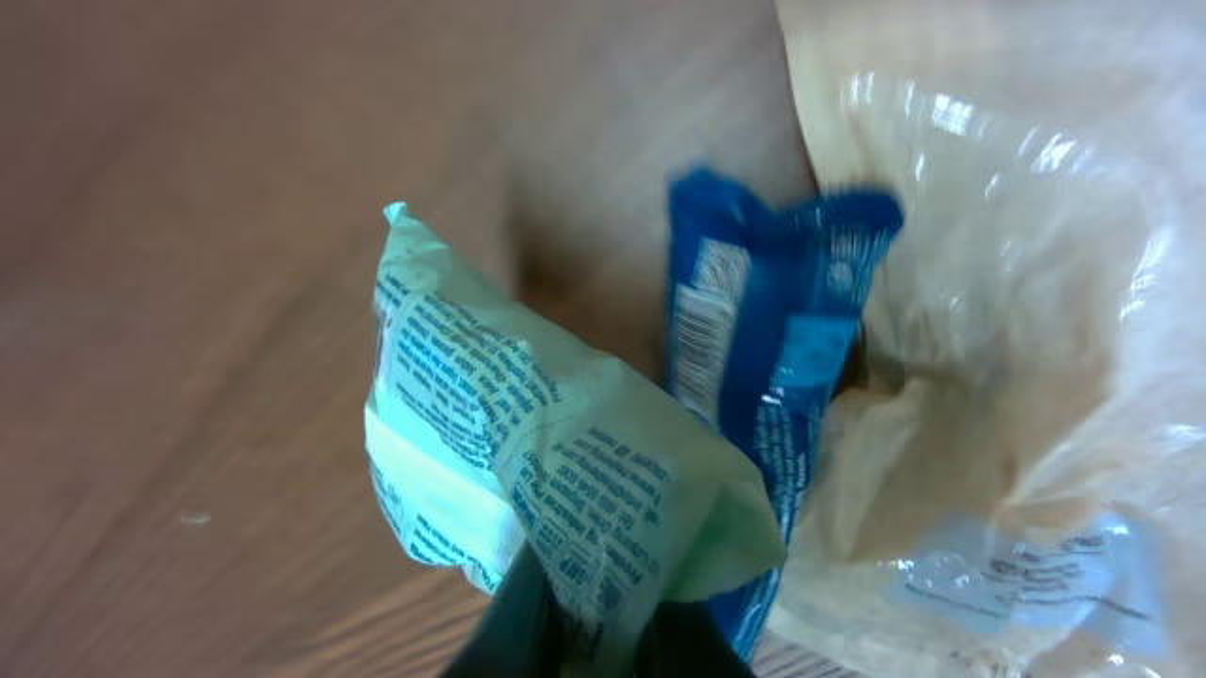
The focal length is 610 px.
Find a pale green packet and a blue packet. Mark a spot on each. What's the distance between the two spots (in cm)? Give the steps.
Pale green packet: at (551, 432), depth ~ 8.6 cm
Blue packet: at (773, 270), depth ~ 16.1 cm
Offset across the image ~ 6.1 cm
Depth offset = 16.1 - 8.6 = 7.5 cm
Straight-line distance = sqrt(offset across the image**2 + depth offset**2) = sqrt(6.1**2 + 7.5**2) = 9.7 cm
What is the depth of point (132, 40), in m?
0.242
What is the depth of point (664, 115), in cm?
19.9
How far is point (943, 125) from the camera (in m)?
0.164
